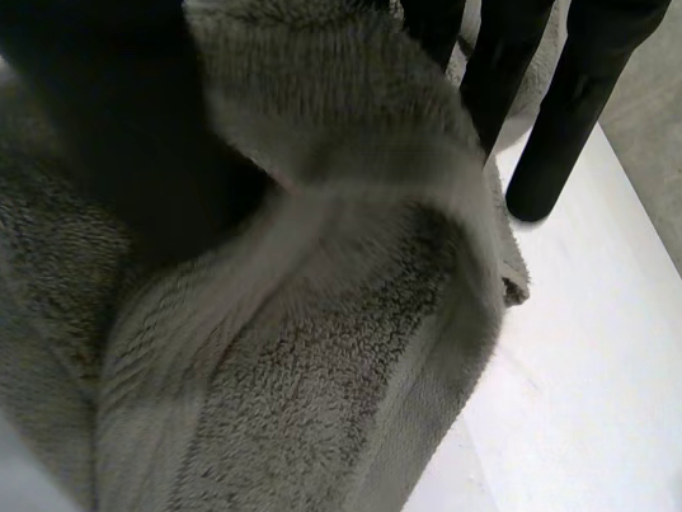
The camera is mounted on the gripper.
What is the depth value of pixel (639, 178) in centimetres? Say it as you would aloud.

Sixty-five centimetres

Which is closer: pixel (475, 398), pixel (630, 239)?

Pixel (475, 398)

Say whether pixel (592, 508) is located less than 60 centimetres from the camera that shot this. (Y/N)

Y

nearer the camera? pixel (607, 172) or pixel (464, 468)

Pixel (464, 468)

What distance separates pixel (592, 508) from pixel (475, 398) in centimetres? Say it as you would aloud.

Ten centimetres

